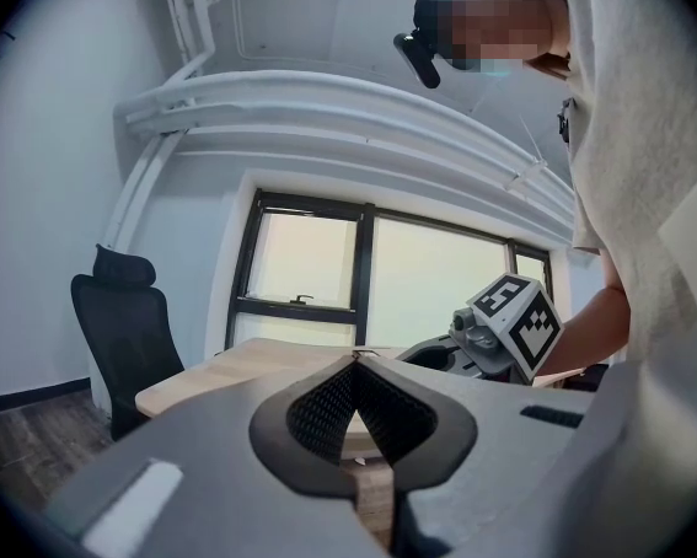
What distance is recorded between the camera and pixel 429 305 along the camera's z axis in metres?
1.470

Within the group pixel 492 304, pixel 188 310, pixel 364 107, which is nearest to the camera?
pixel 492 304

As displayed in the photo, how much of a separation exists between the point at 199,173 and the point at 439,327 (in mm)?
2216

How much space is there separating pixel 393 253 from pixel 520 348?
1.425 m

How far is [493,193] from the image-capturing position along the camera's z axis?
131.1 cm

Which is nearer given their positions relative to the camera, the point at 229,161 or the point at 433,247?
the point at 229,161

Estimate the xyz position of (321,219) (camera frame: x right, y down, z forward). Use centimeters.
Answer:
(-21.9, -47.6, 143.2)

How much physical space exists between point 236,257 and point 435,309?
1.597 metres

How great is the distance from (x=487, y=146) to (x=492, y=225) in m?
0.824

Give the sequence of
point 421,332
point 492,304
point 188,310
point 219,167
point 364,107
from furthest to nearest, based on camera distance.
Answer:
point 421,332
point 219,167
point 188,310
point 364,107
point 492,304

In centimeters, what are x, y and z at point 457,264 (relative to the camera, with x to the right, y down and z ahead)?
(101.3, -12.1, 155.9)

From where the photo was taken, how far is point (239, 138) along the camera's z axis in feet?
3.337

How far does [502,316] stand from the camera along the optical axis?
0.417 ft

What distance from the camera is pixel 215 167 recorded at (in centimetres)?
103.2

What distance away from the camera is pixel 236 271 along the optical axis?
1.206 meters

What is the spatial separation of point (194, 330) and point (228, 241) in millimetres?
563

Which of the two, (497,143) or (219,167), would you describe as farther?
(219,167)

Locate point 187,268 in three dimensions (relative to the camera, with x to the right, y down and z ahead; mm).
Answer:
(-973, -47, 931)

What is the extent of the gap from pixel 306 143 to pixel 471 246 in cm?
172.7

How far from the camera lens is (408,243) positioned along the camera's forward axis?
59.78 inches

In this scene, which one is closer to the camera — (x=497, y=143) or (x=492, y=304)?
(x=492, y=304)

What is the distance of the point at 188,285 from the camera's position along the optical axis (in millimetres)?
919

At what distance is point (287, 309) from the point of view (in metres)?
1.272
